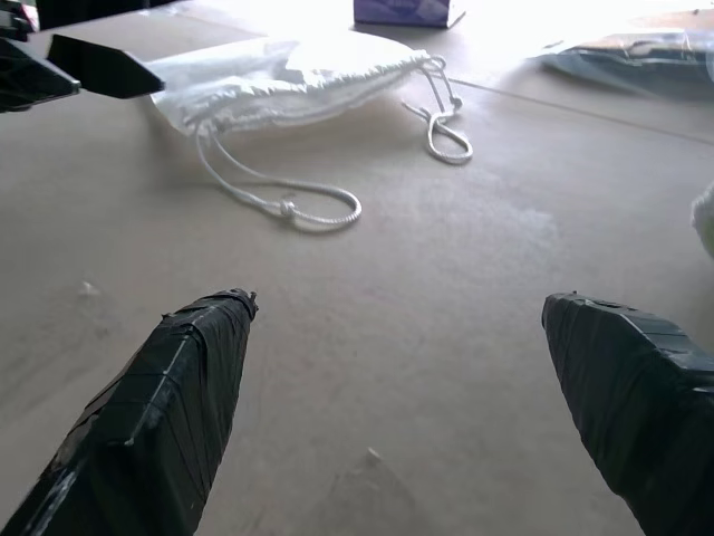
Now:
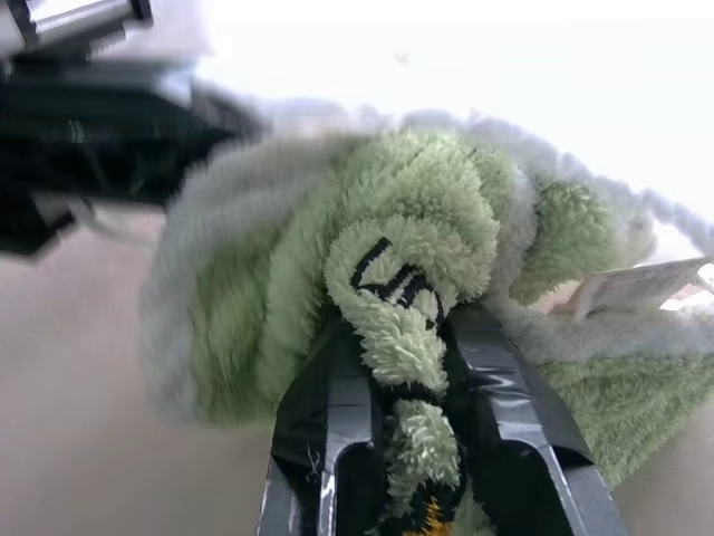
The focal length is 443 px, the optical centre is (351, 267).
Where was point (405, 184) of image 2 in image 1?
out of view
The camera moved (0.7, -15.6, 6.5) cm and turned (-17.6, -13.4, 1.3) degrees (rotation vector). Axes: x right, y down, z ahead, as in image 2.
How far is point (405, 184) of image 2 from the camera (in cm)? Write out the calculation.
In image 1: out of view, so can't triangulate
Estimated depth ≈ 7.4 cm
